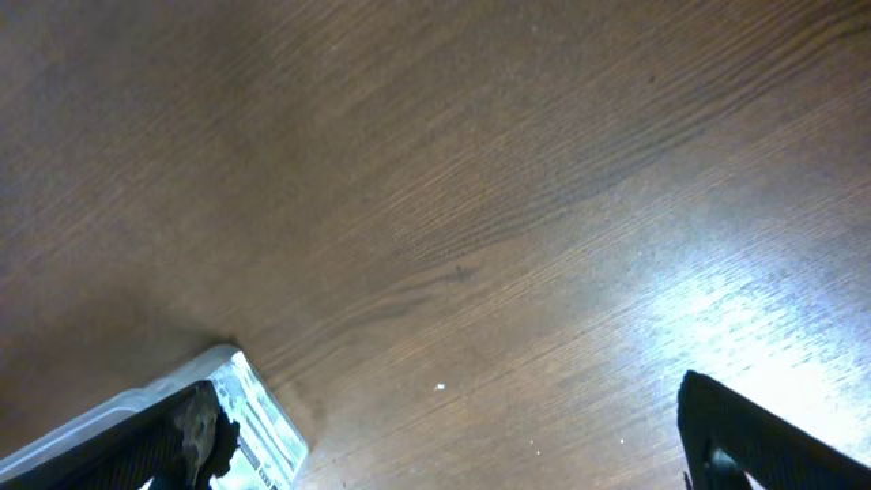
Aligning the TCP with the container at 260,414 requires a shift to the left.
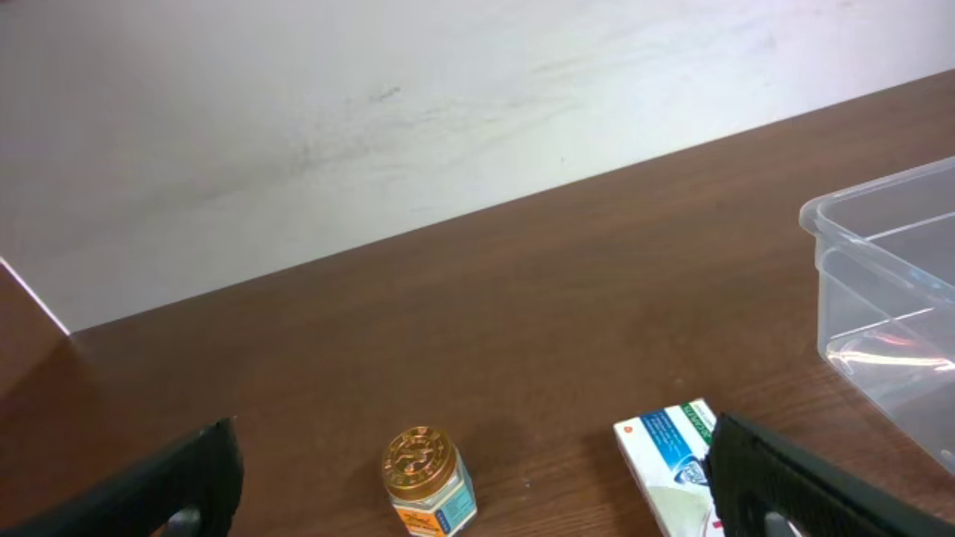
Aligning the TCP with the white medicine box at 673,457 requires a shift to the right.
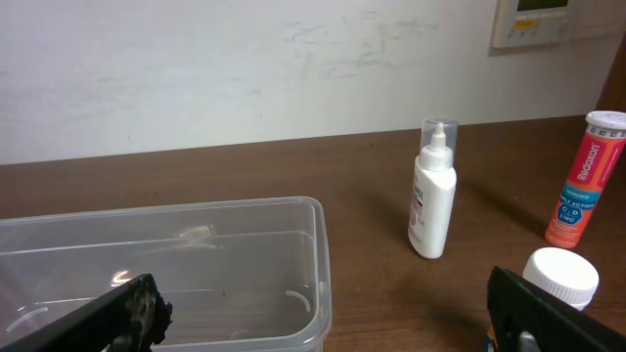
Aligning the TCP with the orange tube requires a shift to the right.
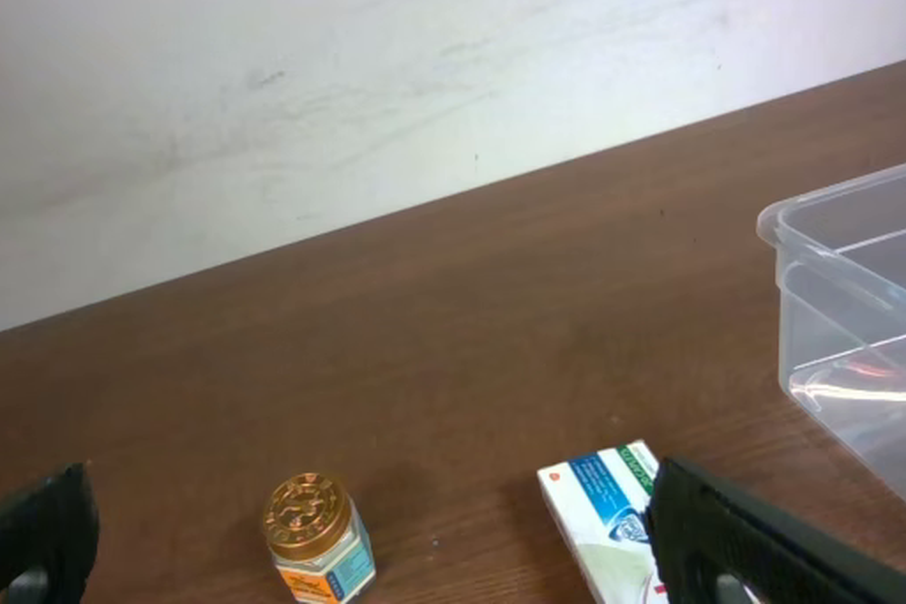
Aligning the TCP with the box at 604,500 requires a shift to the right.
